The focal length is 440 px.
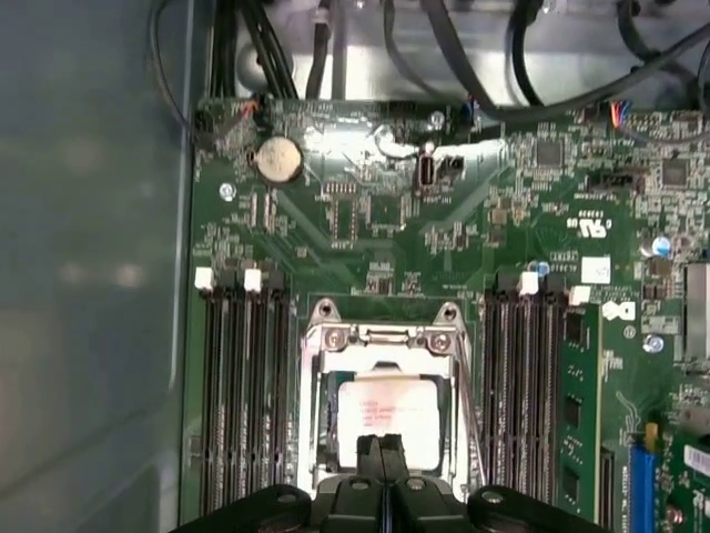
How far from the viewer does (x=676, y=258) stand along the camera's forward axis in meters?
0.20

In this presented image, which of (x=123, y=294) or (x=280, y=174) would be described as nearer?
(x=123, y=294)

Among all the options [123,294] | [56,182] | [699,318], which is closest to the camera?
[56,182]

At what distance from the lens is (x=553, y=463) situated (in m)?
0.19

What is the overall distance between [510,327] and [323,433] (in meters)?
0.10

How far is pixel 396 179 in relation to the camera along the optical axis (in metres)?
0.20

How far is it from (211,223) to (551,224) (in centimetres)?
15.6

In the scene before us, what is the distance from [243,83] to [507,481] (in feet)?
0.74

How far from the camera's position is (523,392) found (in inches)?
7.65

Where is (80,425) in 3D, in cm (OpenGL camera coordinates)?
(-8.1, -4.5, -12.8)

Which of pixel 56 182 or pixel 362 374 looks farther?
pixel 362 374

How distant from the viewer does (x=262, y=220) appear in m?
0.20

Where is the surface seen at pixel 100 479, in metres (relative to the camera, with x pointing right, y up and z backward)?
(-0.081, -0.066, -0.139)

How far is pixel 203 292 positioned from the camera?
18.5 centimetres

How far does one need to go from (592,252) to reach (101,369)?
20.3 centimetres

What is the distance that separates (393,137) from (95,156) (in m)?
0.12

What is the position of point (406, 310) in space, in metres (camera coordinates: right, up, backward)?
(0.024, -0.017, -0.199)

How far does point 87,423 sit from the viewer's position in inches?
5.18

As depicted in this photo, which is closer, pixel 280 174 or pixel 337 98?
pixel 280 174

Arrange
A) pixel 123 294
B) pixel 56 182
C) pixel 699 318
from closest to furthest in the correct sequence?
pixel 56 182, pixel 123 294, pixel 699 318

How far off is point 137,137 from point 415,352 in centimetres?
13.9

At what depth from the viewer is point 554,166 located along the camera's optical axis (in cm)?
20.1

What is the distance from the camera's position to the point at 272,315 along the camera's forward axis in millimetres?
196
